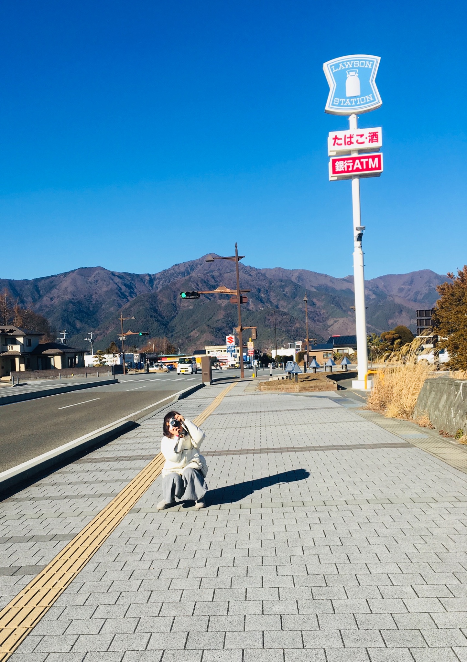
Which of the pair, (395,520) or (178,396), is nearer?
(395,520)

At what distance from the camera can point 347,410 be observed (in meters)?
14.2

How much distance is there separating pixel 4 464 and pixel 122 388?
23.8m

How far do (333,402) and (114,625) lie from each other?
1366 centimetres

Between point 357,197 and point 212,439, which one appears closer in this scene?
point 212,439

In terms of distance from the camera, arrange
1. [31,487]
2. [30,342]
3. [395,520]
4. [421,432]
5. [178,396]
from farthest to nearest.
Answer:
[30,342]
[178,396]
[421,432]
[31,487]
[395,520]

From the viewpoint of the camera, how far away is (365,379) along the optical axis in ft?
71.8

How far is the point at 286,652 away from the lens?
2984 mm

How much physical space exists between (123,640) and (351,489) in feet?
12.1

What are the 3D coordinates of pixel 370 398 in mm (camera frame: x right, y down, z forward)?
(3613, 1787, 14062)

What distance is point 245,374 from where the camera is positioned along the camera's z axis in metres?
47.8

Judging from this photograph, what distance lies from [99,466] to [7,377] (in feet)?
214

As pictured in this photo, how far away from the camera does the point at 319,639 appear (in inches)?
122

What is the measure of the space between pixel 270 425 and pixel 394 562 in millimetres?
8187

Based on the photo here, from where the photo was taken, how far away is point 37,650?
3121mm

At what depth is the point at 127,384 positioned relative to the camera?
37.8m

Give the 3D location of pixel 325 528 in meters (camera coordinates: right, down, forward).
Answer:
(0.85, 1.83, 4.93)

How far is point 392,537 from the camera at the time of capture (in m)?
4.61

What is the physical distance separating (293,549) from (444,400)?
6428mm

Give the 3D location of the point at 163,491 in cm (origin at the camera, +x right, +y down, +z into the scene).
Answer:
(-76, 175, 579)

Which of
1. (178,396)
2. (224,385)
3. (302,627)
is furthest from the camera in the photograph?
(224,385)

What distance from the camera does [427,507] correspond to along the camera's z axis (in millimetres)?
5402

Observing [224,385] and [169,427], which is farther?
[224,385]
